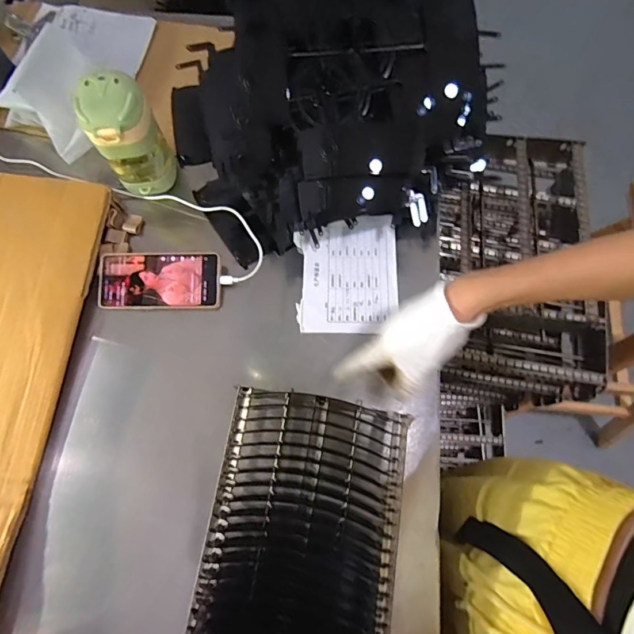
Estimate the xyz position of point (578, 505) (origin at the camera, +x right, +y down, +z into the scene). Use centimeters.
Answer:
(22.8, 16.5, 36.9)

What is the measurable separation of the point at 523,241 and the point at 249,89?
44.7 centimetres

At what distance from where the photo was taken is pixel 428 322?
385 millimetres

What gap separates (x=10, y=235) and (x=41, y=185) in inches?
3.25

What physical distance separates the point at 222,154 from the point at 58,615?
627 millimetres

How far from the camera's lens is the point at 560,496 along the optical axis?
15.28 inches

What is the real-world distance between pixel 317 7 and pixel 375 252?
0.968 ft

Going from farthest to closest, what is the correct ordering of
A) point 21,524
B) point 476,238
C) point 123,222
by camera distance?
point 476,238, point 123,222, point 21,524

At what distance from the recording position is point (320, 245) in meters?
0.590

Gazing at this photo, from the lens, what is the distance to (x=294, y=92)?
19.84 inches

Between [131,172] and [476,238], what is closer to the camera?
[131,172]

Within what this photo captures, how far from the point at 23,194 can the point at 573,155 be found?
2.752 feet

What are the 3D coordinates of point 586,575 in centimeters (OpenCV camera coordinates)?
(20.5, 19.7, 32.2)

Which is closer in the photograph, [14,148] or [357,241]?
[357,241]

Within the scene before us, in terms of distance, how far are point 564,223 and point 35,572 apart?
87.8 centimetres

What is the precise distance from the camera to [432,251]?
23.80 inches

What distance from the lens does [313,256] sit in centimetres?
58.8

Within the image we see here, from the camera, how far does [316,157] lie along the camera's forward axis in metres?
0.607

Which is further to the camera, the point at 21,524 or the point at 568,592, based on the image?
the point at 21,524

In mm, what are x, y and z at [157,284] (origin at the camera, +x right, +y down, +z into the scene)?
(-214, -44, 568)

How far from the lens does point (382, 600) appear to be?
400 mm

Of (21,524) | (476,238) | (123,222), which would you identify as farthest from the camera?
(476,238)

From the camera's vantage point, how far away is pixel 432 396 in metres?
0.525
